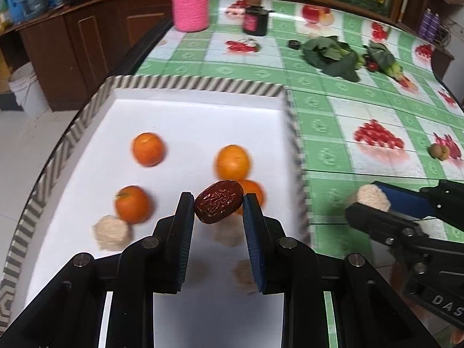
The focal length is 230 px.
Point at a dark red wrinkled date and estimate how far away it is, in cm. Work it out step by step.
Location: (221, 199)
Endpoints: (209, 186), (228, 215)
Size in pixels = √((228 − 209)² + (215 − 186)²) = 35 px
Real size ≈ 1.9 cm
Depth = focal length × real size / size in pixels = 230 × 1.9 / 35 = 12.5 cm
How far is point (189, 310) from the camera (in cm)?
13.3
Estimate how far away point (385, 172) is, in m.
0.219
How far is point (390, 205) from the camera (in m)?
0.131
